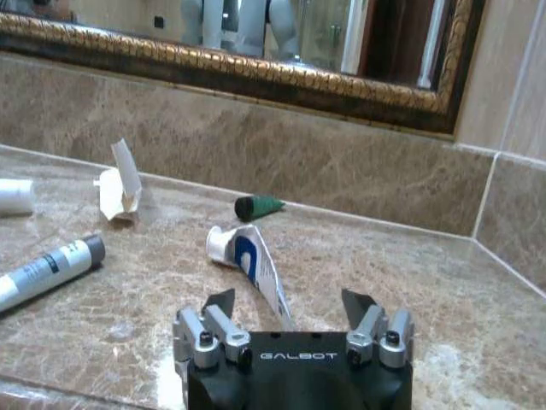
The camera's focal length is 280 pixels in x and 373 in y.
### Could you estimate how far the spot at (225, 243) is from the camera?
Approx. 29.1 cm.

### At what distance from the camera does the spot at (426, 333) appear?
Approx. 26.3 cm.

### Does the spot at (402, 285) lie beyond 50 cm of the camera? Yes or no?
No.

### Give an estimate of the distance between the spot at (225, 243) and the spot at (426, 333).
Approx. 20.9 cm.

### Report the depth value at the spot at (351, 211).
Approx. 50.7 cm.

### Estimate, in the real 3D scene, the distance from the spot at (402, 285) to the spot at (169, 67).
Approx. 44.0 cm.

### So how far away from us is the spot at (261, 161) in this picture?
Approx. 50.2 cm.

